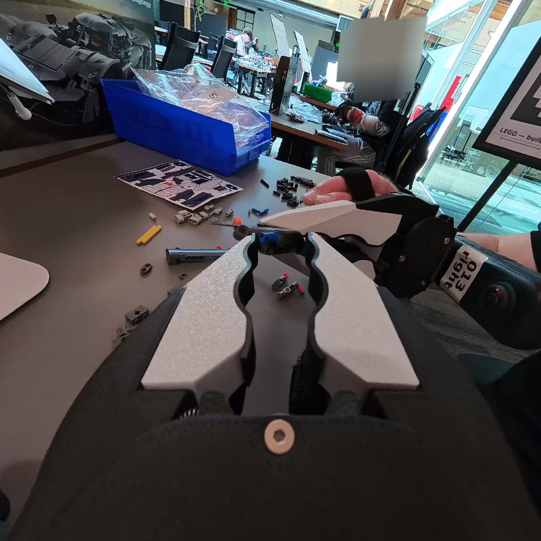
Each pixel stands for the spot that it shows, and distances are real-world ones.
Now find how far the point at (323, 127) is from the point at (362, 209). Tell me briefly. 74 in
From the camera, how far is the point at (323, 127)? Tell me briefly. Close to 68 in.
What is the depth value of the point at (362, 209)? Tell me briefly. Roughly 7 in from the viewpoint.
Depth check: is the point at (338, 382) in front of the point at (527, 461) from the camera's point of view? Answer yes or no. Yes
From the camera, how far is the point at (449, 251)? Answer in a sentence. It's about 8 in away.
What's the camera depth reading for the point at (94, 329)? Tell me briefly. Around 9 in.
Tell me the distance from the viewpoint to the point at (511, 310). Answer in a sentence. The point at (511, 310) sits about 6 in away.
